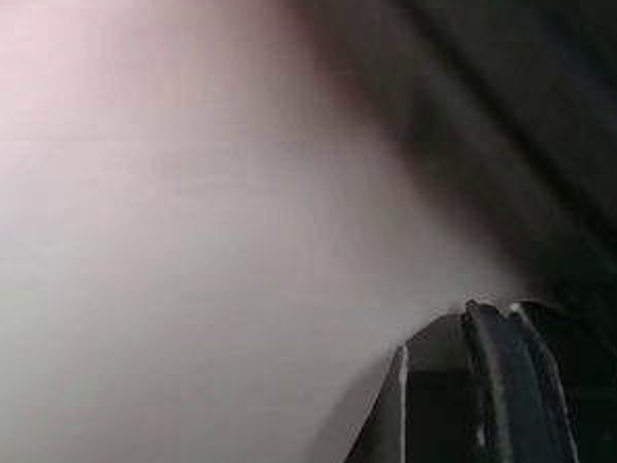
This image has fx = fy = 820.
Question: How far away does point (433, 13) sit from the point where this was shot?
Answer: ~7 centimeters.

Question: Point (564, 461) closer than point (181, 88)?
Answer: Yes.

Question: For this image, is point (266, 268) less than 7 centimeters away from the camera?
Answer: No.

Question: am i right that point (414, 32) is further from camera than point (225, 289)
Answer: No.

